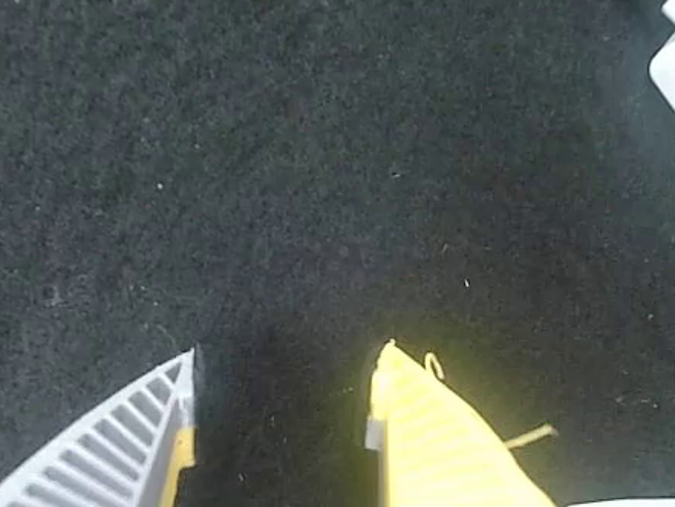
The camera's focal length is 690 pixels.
- As seen in the photo, which lies farther from the camera: the surface at (293, 481) or the surface at (663, 175)?
= surface at (663, 175)
- I'm checking: the surface at (440, 112) further than 10 cm from the camera? Yes or no?
= Yes.
- Estimate the camera's range to the surface at (221, 400). Measure in centimetres. Just the number.
= 13.8
